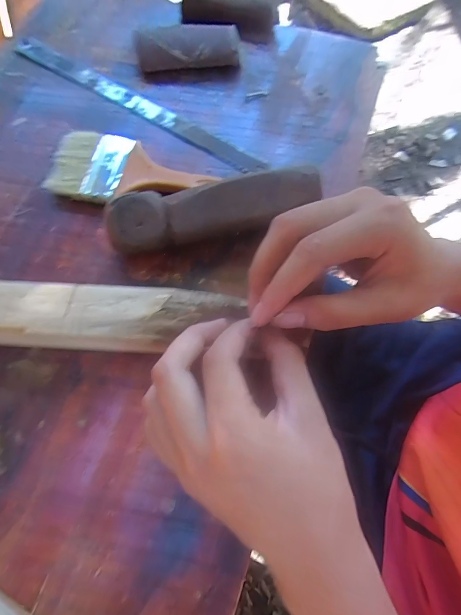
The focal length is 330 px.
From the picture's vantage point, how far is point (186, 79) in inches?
14.23

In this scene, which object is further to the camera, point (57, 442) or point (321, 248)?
point (57, 442)

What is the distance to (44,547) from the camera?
182mm

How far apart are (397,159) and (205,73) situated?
5.469 feet

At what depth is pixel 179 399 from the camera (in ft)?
0.52

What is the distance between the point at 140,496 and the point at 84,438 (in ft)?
0.18

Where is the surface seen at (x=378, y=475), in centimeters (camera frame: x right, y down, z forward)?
(16.4, 19.0, 36.5)

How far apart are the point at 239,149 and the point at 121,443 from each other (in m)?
0.28

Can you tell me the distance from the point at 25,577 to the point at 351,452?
1.072 feet

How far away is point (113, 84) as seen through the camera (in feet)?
1.16

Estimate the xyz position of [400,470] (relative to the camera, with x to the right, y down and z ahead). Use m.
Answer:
(0.181, 0.177, 0.353)

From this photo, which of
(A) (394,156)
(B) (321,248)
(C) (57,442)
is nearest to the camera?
(B) (321,248)

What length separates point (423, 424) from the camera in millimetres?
366

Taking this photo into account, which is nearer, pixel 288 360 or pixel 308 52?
pixel 288 360

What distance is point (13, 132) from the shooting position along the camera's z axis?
0.32 m

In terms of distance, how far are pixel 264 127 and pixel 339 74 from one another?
0.365 ft

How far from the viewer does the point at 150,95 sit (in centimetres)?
35.1

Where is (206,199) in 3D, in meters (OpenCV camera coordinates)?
(-0.019, -0.076, 0.245)

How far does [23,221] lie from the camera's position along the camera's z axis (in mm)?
279

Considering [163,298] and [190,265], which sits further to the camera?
[190,265]

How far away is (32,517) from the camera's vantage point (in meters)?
0.19

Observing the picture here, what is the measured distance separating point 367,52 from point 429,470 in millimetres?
443

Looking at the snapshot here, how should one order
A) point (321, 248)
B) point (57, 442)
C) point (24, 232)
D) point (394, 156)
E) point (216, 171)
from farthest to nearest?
1. point (394, 156)
2. point (216, 171)
3. point (24, 232)
4. point (57, 442)
5. point (321, 248)
